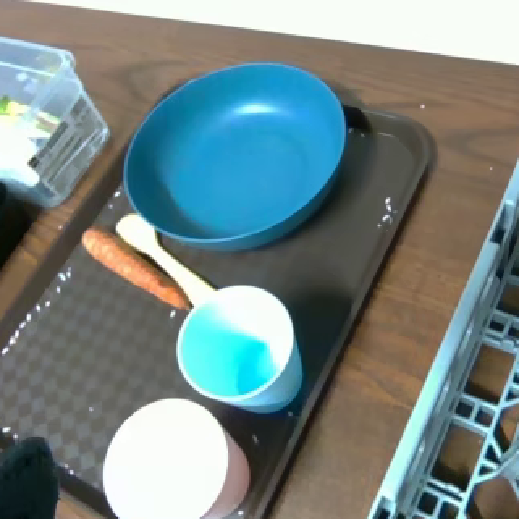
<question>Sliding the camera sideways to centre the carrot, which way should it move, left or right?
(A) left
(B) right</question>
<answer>A</answer>
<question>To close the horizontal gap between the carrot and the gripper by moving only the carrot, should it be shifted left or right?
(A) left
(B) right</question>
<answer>B</answer>
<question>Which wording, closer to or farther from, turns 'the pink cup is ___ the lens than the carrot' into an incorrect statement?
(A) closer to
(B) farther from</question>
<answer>B</answer>
